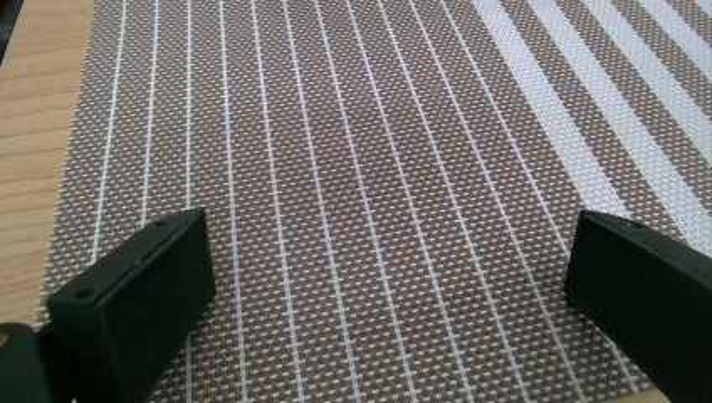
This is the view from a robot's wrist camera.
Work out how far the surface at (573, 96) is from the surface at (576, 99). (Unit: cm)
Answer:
Approx. 0.2 cm
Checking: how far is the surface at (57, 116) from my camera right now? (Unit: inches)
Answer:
Approx. 4.8 in
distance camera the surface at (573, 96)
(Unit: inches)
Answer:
Approx. 5.0 in
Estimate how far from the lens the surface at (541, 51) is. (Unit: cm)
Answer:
Approx. 13.6 cm
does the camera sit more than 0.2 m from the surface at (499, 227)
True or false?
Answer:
False
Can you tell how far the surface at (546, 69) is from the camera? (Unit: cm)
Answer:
Approx. 13.2 cm
